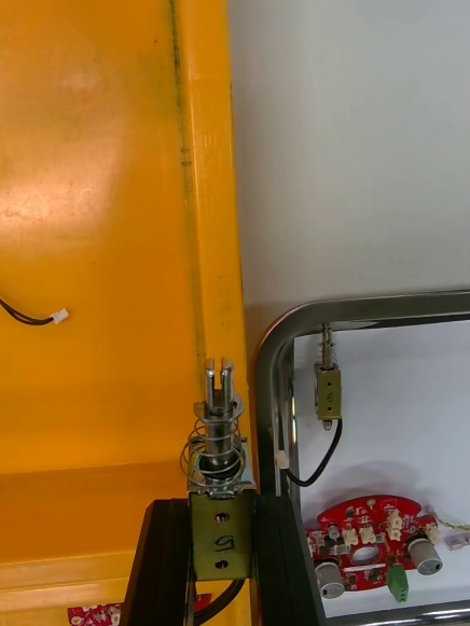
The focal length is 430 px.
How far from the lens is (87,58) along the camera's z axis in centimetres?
20.5

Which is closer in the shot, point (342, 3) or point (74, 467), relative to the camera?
point (342, 3)

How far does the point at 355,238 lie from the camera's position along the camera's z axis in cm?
23.8

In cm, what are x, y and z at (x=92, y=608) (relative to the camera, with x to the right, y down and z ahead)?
(-9.0, 18.7, 26.3)

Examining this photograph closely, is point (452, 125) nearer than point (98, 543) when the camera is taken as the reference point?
No

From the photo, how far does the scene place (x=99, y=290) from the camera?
9.13 inches

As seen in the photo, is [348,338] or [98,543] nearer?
[98,543]

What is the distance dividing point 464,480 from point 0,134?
34.3cm

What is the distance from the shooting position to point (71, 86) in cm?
20.7

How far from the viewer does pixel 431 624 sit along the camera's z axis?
0.296 m

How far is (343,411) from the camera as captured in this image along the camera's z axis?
0.261 metres

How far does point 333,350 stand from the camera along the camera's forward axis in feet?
0.815

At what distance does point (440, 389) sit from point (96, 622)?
26.3cm

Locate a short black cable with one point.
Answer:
(13, 309)

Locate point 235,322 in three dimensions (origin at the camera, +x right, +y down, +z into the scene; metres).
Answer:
(0.000, 0.004, 0.175)

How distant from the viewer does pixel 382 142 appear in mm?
228

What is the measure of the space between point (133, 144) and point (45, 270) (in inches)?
3.23

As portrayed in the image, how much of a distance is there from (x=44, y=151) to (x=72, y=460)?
0.178m
